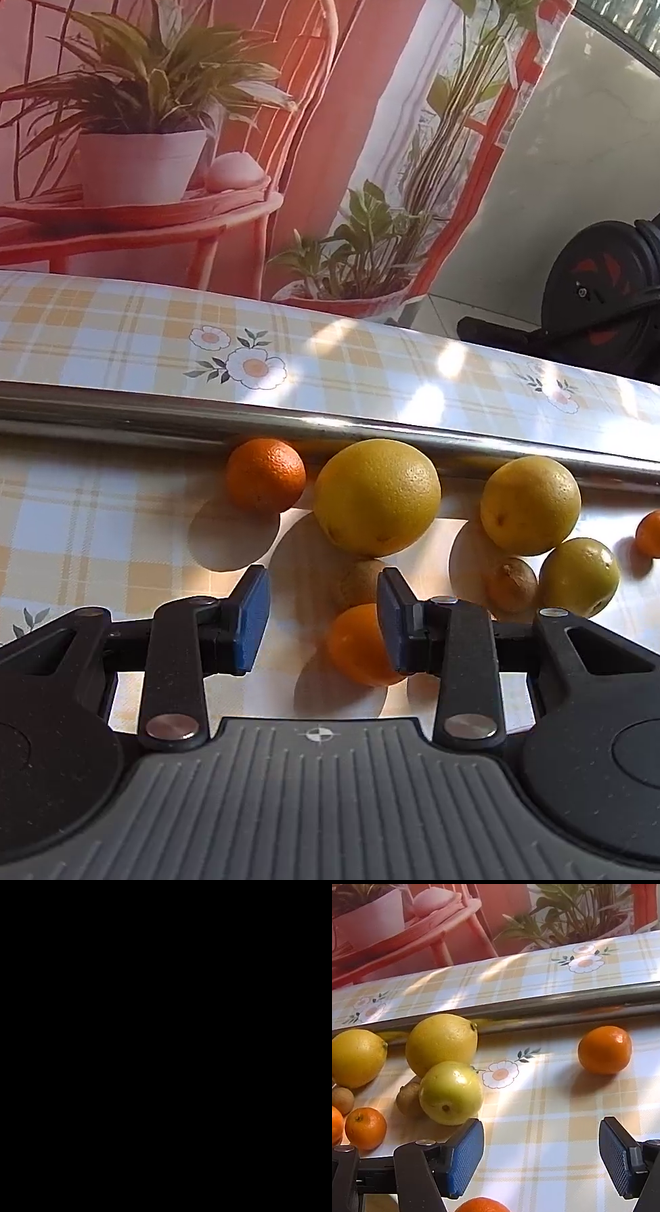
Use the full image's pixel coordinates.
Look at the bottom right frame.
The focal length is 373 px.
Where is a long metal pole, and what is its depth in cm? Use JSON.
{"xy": [607, 1002], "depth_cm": 30.2}
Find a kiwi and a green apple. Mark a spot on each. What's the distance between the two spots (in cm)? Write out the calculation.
Kiwi: at (408, 1096), depth ≈ 27.7 cm
Green apple: at (451, 1092), depth ≈ 25.0 cm
Offset in the image plane ≈ 4.2 cm
Depth offset = 27.7 − 25.0 = 2.7 cm
Straight-line distance = √(offset in the image plane² + depth offset²) = √(4.2² + 2.7²) = 5.0 cm
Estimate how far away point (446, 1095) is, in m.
0.250
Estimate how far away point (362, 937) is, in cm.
63.1
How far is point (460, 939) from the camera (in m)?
0.741
